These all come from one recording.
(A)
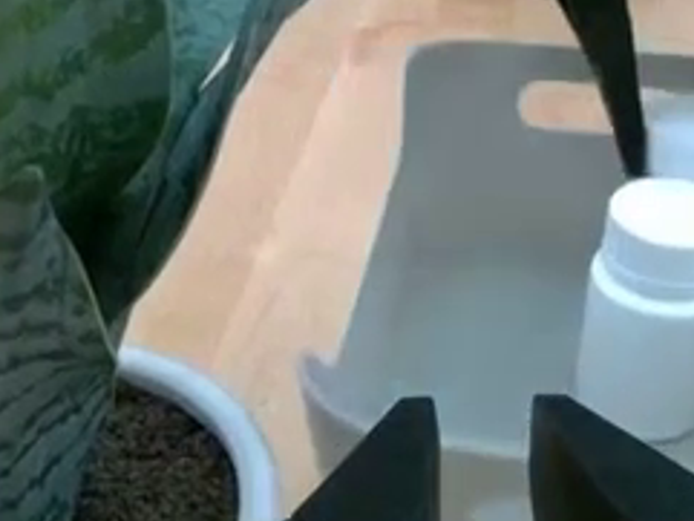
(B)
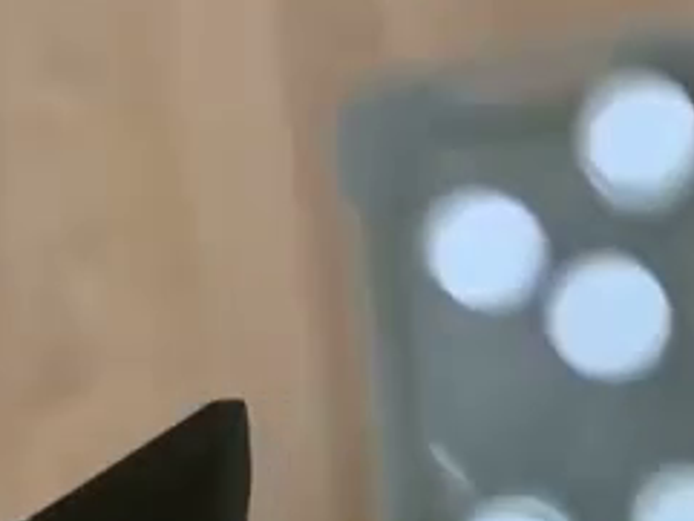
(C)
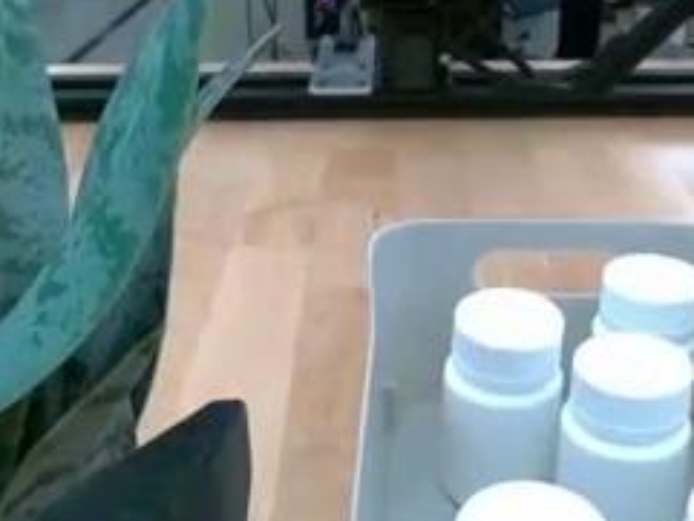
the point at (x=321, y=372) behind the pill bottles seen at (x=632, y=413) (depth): 5.5 inches.
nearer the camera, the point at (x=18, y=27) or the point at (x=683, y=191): The point at (x=18, y=27).
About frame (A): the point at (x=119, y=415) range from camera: 7.6 inches.
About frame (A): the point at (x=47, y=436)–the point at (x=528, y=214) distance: 9.7 inches.
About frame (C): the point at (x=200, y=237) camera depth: 20.9 inches.
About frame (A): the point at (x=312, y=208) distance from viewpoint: 15.1 inches.
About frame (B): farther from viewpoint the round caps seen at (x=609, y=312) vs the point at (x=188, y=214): The point at (x=188, y=214).
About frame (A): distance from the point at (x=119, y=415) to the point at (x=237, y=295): 5.8 inches.
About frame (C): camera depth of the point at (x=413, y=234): 13.7 inches.
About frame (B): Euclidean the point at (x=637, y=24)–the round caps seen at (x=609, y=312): 5.3 inches.
